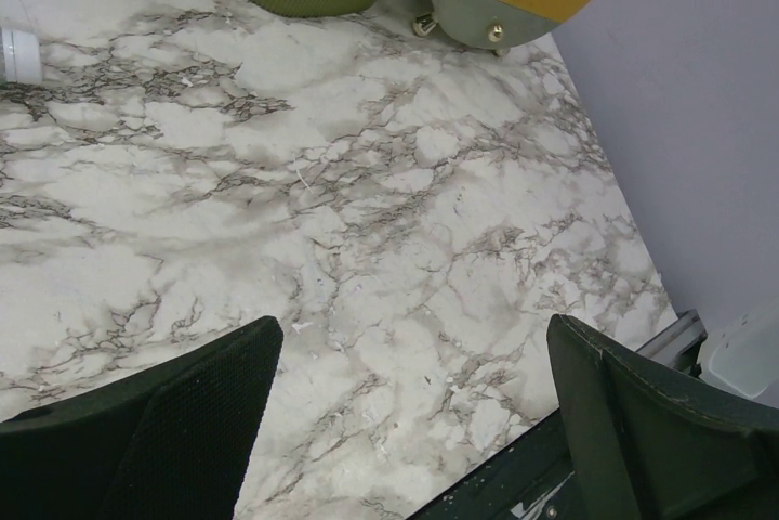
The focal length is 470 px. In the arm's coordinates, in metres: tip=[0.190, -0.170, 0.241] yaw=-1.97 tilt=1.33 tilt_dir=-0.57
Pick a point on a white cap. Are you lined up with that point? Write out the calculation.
White cap: pixel (18, 42)
Where the gripper would land if lowered straight down: (227, 402)
Gap right in the picture ≈ -0.163 m
Gap up in the picture ≈ 0.193 m
Picture right, in the arm's axes = (cos(yaw), sin(yaw)) = (cos(-1.97), sin(-1.97)) = (-0.389, -0.921)
Picture up, in the arm's axes = (-sin(yaw), cos(yaw)) = (0.921, -0.389)
Move = gap right × picture right + gap up × picture up = -0.163 × (-0.389, -0.921) + 0.193 × (0.921, -0.389) = (0.241, 0.075) m
New position = tip + move = (0.190, -0.170) + (0.241, 0.075) = (0.431, -0.095) m
Distance to move = √(0.241² + 0.075²) = 0.252 m
Lined up (within 0.02 m)? 0.252 ≥ 0.02, so no
